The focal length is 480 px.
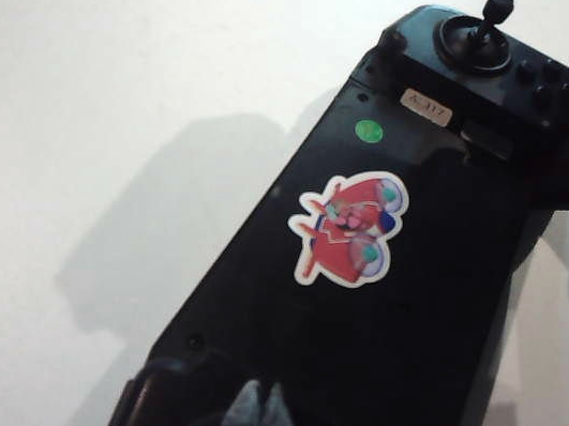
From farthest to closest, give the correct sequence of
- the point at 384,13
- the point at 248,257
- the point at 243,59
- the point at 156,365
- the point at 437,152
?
1. the point at 384,13
2. the point at 243,59
3. the point at 437,152
4. the point at 248,257
5. the point at 156,365

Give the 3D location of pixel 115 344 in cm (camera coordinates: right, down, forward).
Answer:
(-5.0, 3.9, 14.8)

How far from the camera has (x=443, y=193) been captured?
164 millimetres

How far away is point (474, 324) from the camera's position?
0.471 feet

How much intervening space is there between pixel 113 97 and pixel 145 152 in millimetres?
25

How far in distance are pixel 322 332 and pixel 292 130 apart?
0.300 ft

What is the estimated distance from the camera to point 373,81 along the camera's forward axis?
185 millimetres

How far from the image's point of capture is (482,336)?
142mm

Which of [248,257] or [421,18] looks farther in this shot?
[421,18]

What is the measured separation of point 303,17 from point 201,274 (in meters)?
0.13

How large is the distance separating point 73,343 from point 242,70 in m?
0.12

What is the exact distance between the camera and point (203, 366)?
118 millimetres

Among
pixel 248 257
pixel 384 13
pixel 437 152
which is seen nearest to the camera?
pixel 248 257

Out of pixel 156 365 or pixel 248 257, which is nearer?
pixel 156 365

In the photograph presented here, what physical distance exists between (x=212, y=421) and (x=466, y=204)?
10.7 cm

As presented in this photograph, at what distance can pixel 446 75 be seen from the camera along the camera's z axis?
17.8 centimetres

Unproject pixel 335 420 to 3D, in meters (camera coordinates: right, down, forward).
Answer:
(0.013, 0.052, 0.123)

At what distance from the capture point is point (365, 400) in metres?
0.13

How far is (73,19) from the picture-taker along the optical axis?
19.2 cm

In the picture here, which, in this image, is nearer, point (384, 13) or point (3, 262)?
point (3, 262)

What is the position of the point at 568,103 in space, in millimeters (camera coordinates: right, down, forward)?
(106, -41, 178)

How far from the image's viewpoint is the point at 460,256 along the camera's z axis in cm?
15.4

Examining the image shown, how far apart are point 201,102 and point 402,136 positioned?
7.8 cm
